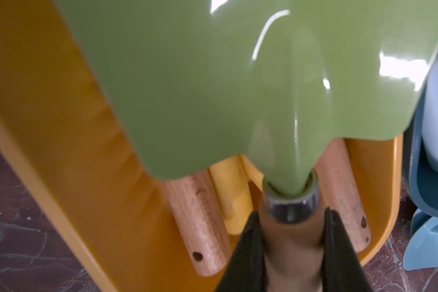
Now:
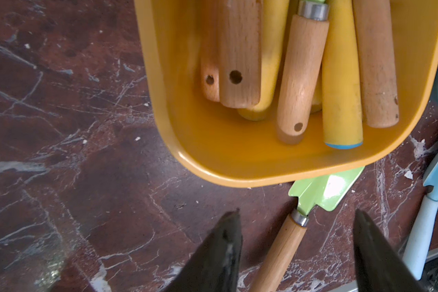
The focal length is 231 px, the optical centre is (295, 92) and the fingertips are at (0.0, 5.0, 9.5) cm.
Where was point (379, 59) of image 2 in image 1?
[337, 193]
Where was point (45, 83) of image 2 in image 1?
[51, 239]
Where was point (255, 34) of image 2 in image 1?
[204, 218]
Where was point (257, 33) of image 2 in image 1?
[206, 216]
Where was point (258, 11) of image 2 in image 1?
[202, 198]
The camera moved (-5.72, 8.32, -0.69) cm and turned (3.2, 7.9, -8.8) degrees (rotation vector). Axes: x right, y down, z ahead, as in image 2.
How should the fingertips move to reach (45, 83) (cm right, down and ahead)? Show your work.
Same point in image 1: (51, 239)
Lens distortion: small
Corrected for the turn = (51, 239) rotated by (-3.2, -7.9, 8.8) degrees = (-68, 237)
Parallax in y = 237 − 83 = 154 px
Pixels from centre = 237 − 92 = 145 px
Depth = (focal length × move down − pixels from centre × move ahead) / parallax = (231 × 8.32 − 145 × (-0.69)) / 154 = (1921.92 − (-100.05)) / 154 = 2021.97 / 154 = 13.1 cm
Right of the camera = (x − centre x) × depth / focal length = (45 − 295) × 13.1 / 231 = -14.2 cm
Down from the camera = (y − centre y) × depth / focal length = (83 − 92) × 13.1 / 231 = -0.5 cm
From the fingertips = (right, down, depth) − fingertips = (-14.2, -0.5, 13.1) − (0.0, 5.0, 9.5) = (-14.2, -5.5, 3.6) cm
If I closed now, would that point be between the fingertips? no
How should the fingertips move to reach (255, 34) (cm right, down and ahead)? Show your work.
Same point in image 1: (204, 218)
Lens distortion: small
Corrected for the turn = (204, 218) rotated by (-3.2, -7.9, 8.8) degrees = (139, 226)
Parallax in y = 226 − 34 = 192 px
Pixels from centre = 226 − 92 = 134 px
Depth = (focal length × move down − pixels from centre × move ahead) / parallax = (231 × 8.32 − 134 × (-0.69)) / 192 = (1921.92 − (-92.46)) / 192 = 2014.38 / 192 = 10.5 cm
Right of the camera = (x − centre x) × depth / focal length = (255 − 295) × 10.5 / 231 = -1.8 cm
Down from the camera = (y − centre y) × depth / focal length = (34 − 92) × 10.5 / 231 = -2.6 cm
From the fingertips = (right, down, depth) − fingertips = (-1.8, -2.6, 10.5) − (0.0, 5.0, 9.5) = (-1.8, -7.6, 1.0) cm
If I closed now, would that point be between the fingertips? no
